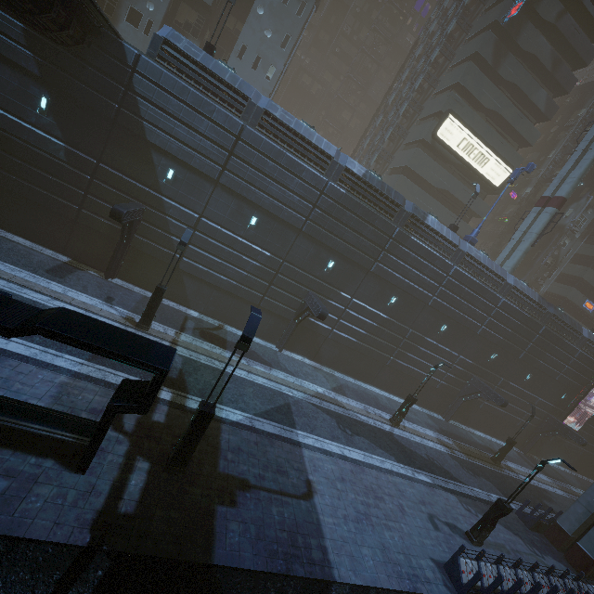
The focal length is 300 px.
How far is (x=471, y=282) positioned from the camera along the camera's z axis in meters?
23.8

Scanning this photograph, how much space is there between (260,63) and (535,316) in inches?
1370

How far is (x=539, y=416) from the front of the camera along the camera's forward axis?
30.9 metres

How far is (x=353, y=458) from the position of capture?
14781 mm

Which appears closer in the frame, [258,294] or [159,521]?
[159,521]

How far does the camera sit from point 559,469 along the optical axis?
3338 centimetres

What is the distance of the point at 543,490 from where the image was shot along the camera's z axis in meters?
24.8

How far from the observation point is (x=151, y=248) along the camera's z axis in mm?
18453

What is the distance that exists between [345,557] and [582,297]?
47.8 meters

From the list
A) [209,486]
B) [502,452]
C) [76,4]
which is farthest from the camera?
[502,452]

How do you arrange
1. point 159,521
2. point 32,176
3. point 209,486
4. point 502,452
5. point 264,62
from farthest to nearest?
point 264,62
point 502,452
point 32,176
point 209,486
point 159,521

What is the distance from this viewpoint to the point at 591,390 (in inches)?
1228

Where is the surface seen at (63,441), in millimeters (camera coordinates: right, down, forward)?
(-6576, 4066, 8367)

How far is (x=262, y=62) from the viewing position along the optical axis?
28234 millimetres

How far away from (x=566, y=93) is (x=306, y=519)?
154 feet

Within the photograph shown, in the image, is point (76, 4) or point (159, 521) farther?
point (76, 4)

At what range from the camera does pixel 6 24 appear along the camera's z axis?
14016 millimetres

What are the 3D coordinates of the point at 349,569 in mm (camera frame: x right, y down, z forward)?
(1666, 8656, 9438)

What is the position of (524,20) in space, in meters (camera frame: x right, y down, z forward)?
(22.21, -26.92, 28.95)

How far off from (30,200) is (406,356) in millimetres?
27683

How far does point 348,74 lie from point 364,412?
181ft

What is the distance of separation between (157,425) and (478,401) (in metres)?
29.2

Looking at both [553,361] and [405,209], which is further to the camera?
[553,361]
